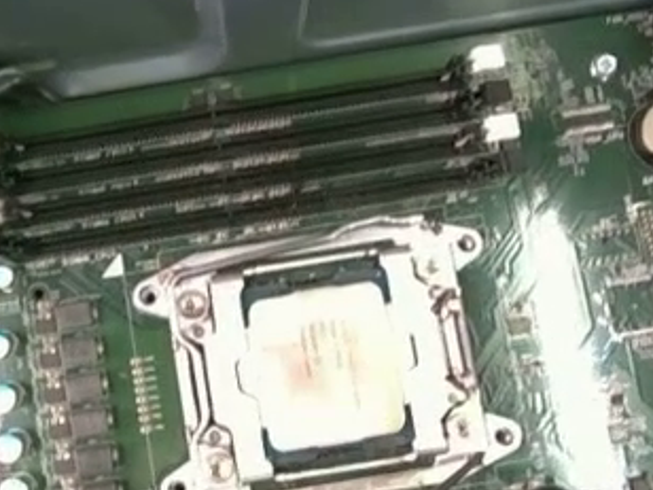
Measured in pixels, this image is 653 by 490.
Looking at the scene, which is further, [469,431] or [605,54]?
[605,54]

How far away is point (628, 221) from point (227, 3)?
0.134 metres

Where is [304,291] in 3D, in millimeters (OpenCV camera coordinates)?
(-7, 13, 240)

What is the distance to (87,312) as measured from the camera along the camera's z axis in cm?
23.4

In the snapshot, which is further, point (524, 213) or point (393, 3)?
point (524, 213)

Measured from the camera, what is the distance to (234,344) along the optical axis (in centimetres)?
23.7

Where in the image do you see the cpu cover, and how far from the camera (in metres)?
(193,306), 0.239 metres

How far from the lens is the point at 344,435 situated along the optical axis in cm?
23.5

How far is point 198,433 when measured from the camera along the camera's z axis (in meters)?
0.235

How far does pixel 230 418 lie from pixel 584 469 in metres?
0.101

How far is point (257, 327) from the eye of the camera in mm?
237

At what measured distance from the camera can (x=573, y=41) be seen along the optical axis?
0.264 meters

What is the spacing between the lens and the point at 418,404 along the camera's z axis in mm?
239

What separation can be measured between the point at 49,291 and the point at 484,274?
0.417 feet

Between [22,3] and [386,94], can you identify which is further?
[386,94]

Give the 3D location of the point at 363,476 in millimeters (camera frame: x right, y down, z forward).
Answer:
(10, 65, 240)

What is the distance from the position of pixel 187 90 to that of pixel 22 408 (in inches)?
4.17

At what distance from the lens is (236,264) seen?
0.242 meters
